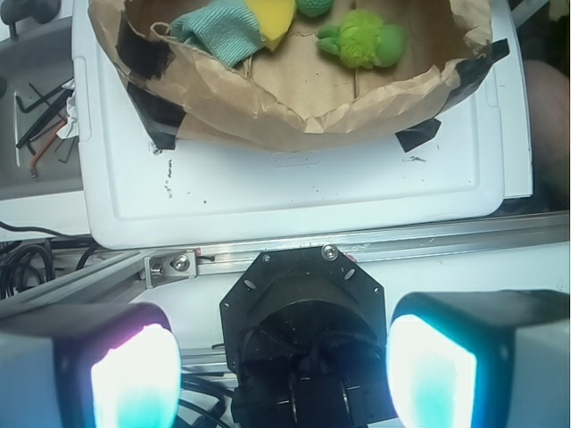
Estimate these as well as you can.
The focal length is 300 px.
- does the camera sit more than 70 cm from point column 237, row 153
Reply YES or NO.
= NO
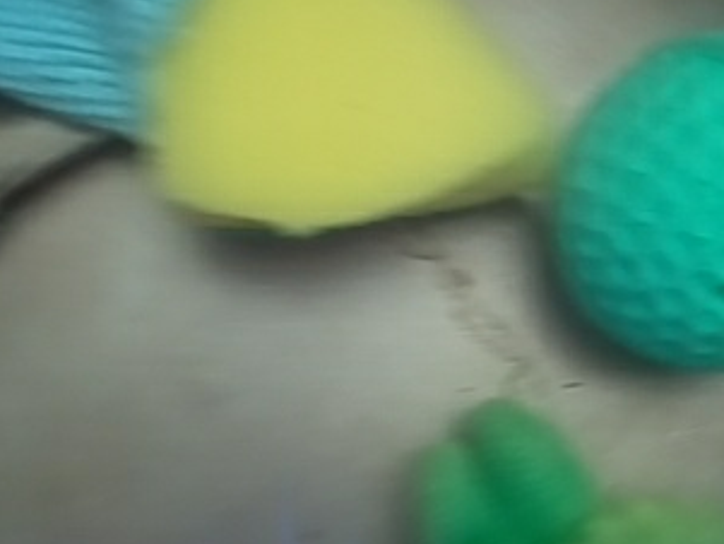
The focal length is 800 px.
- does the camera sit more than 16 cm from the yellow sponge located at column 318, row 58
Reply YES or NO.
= NO
